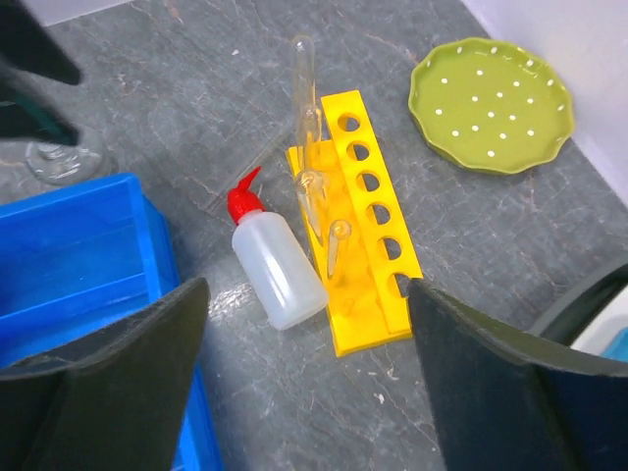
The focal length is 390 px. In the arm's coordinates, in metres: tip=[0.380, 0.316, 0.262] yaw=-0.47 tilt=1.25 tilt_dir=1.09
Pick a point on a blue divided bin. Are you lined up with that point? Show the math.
Blue divided bin: at (88, 259)
Where the gripper would land if lowered vertically: (299, 352)
Error right in the image ≈ -0.222 m
Error up in the image ≈ 0.093 m
Image right, in the arm's axes = (cos(yaw), sin(yaw)) = (cos(-0.47), sin(-0.47)) = (0.892, -0.453)
Image up, in the arm's axes = (-sin(yaw), cos(yaw)) = (0.453, 0.892)
Move = error right × image right + error up × image up = -0.222 × (0.892, -0.453) + 0.093 × (0.453, 0.892) = (-0.156, 0.184) m
Goal = tip + move = (0.380, 0.316) + (-0.156, 0.184) = (0.224, 0.500) m
Length of the move = √((-0.156)² + 0.184²) = 0.241 m
Lined up (within 0.02 m)? 0.241 ≥ 0.02, so no
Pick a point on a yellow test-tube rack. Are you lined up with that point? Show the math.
Yellow test-tube rack: at (367, 309)
Where the gripper would land if lowered vertically: (299, 352)
Error right in the image ≈ 0.065 m
Error up in the image ≈ 0.039 m
Image right, in the arm's axes = (cos(yaw), sin(yaw)) = (cos(-0.47), sin(-0.47)) = (0.892, -0.453)
Image up, in the arm's axes = (-sin(yaw), cos(yaw)) = (0.453, 0.892)
Move = error right × image right + error up × image up = 0.065 × (0.892, -0.453) + 0.039 × (0.453, 0.892) = (0.076, 0.005) m
Goal = tip + move = (0.380, 0.316) + (0.076, 0.005) = (0.456, 0.321) m
Length of the move = √(0.076² + 0.005²) = 0.076 m
Lined up (within 0.02 m)? 0.076 ≥ 0.02, so no
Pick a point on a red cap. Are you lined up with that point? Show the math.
Red cap: at (242, 201)
Where the gripper would land if lowered vertically: (299, 352)
Error right in the image ≈ -0.059 m
Error up in the image ≈ 0.141 m
Image right, in the arm's axes = (cos(yaw), sin(yaw)) = (cos(-0.47), sin(-0.47)) = (0.892, -0.453)
Image up, in the arm's axes = (-sin(yaw), cos(yaw)) = (0.453, 0.892)
Move = error right × image right + error up × image up = -0.059 × (0.892, -0.453) + 0.141 × (0.453, 0.892) = (0.011, 0.152) m
Goal = tip + move = (0.380, 0.316) + (0.011, 0.152) = (0.391, 0.468) m
Length of the move = √(0.011² + 0.152²) = 0.152 m
Lined up (within 0.02 m)? 0.152 ≥ 0.02, so no
